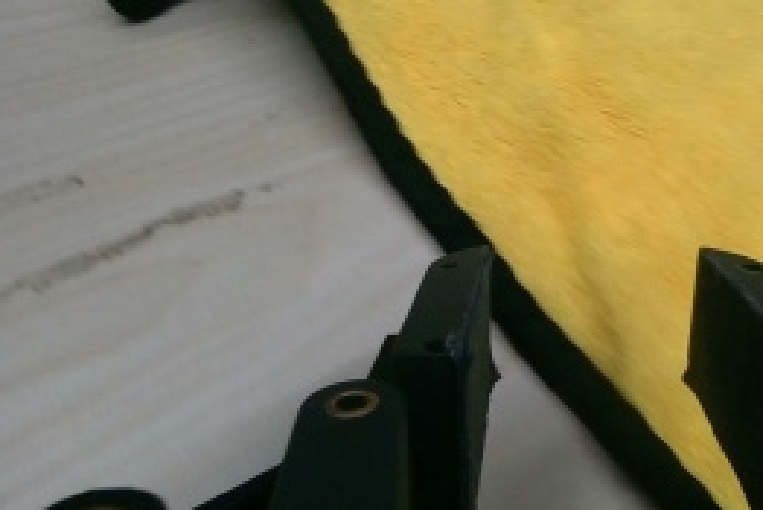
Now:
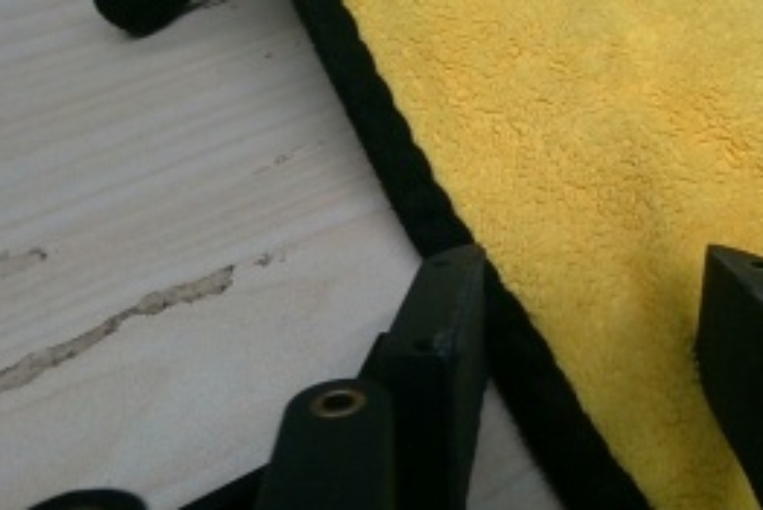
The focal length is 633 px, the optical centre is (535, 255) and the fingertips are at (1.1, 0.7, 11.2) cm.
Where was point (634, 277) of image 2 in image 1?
[551, 202]
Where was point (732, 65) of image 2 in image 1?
[611, 63]
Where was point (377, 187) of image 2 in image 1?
[356, 137]
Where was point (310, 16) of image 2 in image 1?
[301, 9]
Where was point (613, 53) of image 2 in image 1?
[525, 50]
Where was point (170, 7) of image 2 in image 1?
out of view
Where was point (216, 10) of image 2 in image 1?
[202, 3]
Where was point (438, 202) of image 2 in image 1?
[405, 148]
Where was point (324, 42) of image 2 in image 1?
[314, 29]
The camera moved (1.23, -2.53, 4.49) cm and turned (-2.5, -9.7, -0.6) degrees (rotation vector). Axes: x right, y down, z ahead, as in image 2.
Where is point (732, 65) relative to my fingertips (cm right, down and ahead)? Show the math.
Same point in image 1: (611, 63)
Lens distortion: small
With the camera's turn undone = (611, 63) rotated by (2.5, 9.7, 0.6) degrees = (727, 26)
Shift in y = 26 − 65 = -39 px
Pixels from centre = 26 − 255 = -229 px
Depth = (focal length × move down − pixels from centre × move ahead) / shift = (633 × (-2.53) − (-229) × 4.49) / (-39) = (-1601.49 − (-1028.21)) / (-39) = -573.28 / (-39) = 14.7 cm
Right of the camera = (x − centre x) × depth / focal length = (732 − 535) × 14.7 / 633 = 4.6 cm
Down from the camera = (y − centre y) × depth / focal length = (65 − 255) × 14.7 / 633 = -4.4 cm
From the fingertips = (right, down, depth) − fingertips = (4.6, -4.4, 14.7) − (1.1, 0.7, 11.2) = (3.5, -5.1, 3.5) cm
Between the fingers? no
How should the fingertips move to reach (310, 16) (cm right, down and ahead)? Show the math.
Same point in image 1: (301, 9)
Lens distortion: small
With the camera's turn undone = (301, 9) rotated by (2.5, 9.7, 0.6) degrees = (416, -13)
Shift in x = 416 − 310 = 106 px
Pixels from centre = 416 − 535 = -119 px
Depth = (focal length × move right − pixels from centre × move ahead) / shift = (633 × 1.23 − (-119) × 4.49) / 106 = (778.59 − (-534.31)) / 106 = 1312.9 / 106 = 12.4 cm
Right of the camera = (x − centre x) × depth / focal length = (310 − 535) × 12.4 / 633 = -4.4 cm
Down from the camera = (y − centre y) × depth / focal length = (16 − 255) × 12.4 / 633 = -4.7 cm
From the fingertips = (right, down, depth) − fingertips = (-4.4, -4.7, 12.4) − (1.1, 0.7, 11.2) = (-5.5, -5.4, 1.2) cm
Between the fingers? no
